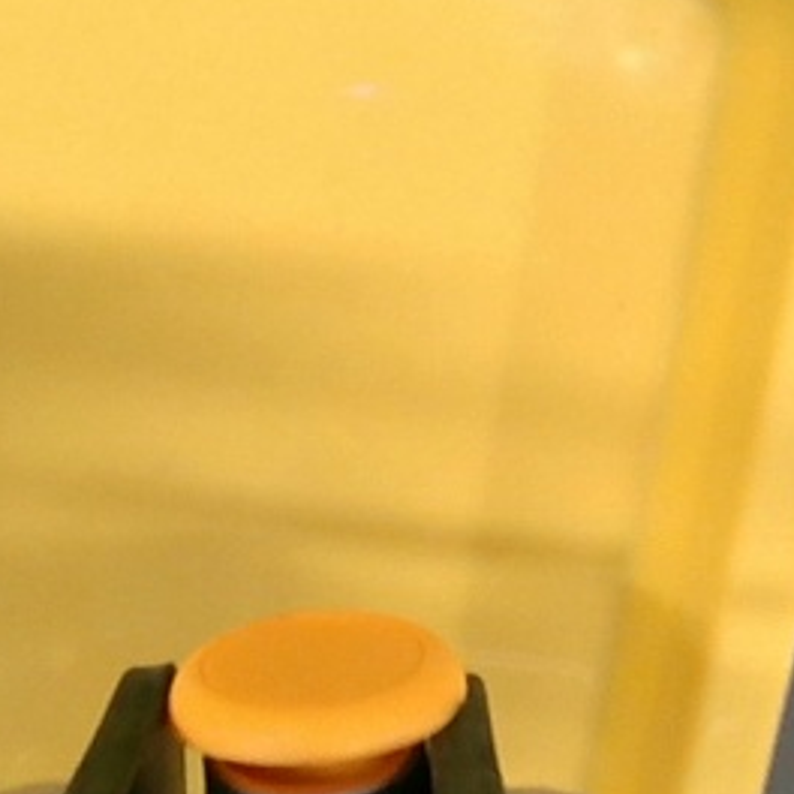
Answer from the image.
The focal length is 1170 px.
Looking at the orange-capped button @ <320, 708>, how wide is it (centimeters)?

Roughly 3.6 centimeters.

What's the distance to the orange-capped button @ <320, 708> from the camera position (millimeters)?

Roughly 136 millimeters.

